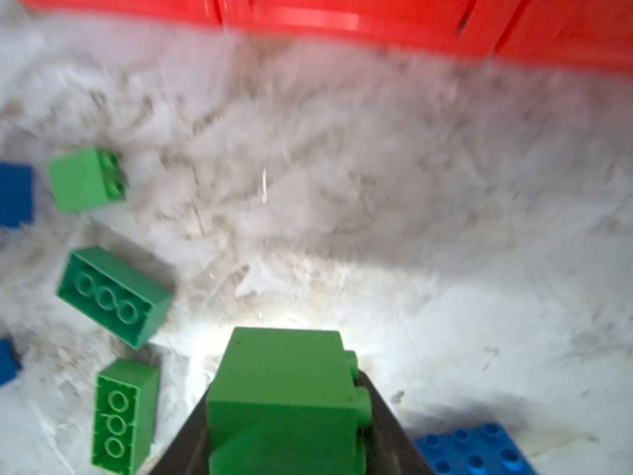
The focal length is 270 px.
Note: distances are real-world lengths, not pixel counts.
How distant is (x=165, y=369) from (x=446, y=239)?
0.200 meters

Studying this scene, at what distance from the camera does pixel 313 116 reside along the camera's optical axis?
0.153 m

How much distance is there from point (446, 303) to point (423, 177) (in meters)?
0.068

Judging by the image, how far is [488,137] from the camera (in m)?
0.149

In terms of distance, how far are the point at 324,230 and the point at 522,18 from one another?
0.378 feet

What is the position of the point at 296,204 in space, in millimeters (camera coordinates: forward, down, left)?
(160, -19, 13)

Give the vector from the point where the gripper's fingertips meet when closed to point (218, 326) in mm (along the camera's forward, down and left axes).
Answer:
(79, 6, 56)

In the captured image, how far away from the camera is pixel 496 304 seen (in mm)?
159

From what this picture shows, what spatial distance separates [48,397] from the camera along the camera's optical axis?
0.190 metres

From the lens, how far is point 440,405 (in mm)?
168

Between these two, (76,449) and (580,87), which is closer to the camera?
(580,87)

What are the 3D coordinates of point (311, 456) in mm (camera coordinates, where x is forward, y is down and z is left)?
(69, 53, 2)

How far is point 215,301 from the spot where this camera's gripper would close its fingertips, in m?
0.096

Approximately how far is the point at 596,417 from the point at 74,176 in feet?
1.080

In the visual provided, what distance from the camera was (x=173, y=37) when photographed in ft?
0.502

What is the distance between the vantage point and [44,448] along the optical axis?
196 millimetres

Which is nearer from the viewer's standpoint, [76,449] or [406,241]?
[406,241]

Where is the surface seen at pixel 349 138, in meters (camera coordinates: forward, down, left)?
(0.153, -0.052, -0.018)

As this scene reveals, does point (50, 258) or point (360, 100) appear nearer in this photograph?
point (360, 100)

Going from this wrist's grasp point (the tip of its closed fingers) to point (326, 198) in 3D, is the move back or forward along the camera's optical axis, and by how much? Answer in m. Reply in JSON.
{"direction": "forward", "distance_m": 0.064}

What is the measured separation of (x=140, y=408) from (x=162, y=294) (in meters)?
0.072

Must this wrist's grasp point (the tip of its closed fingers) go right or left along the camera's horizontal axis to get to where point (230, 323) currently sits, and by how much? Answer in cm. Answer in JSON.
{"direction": "left", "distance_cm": 4.7}

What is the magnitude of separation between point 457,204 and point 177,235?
16.9 centimetres

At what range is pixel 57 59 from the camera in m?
0.159

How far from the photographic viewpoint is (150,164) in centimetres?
16.3
